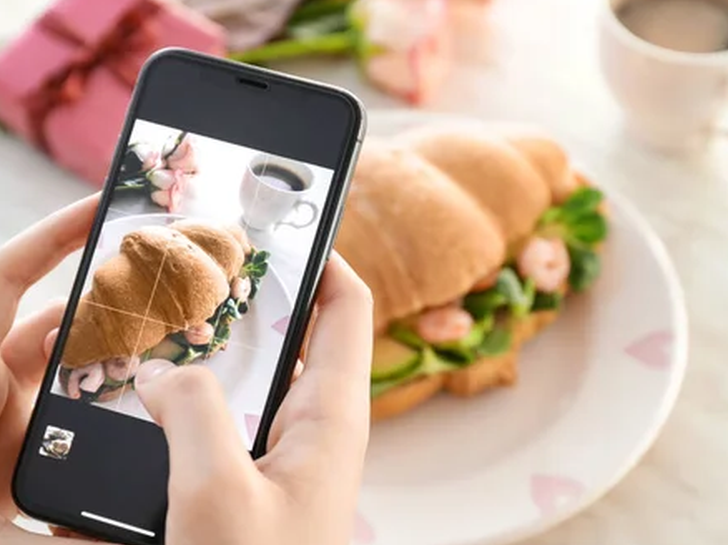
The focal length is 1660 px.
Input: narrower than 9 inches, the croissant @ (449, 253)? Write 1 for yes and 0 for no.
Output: 1
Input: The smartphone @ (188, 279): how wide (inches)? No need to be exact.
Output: approx. 3 inches
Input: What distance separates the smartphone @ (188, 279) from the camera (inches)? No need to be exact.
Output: approx. 21 inches
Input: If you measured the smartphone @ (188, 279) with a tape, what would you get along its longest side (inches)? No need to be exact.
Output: approx. 6 inches
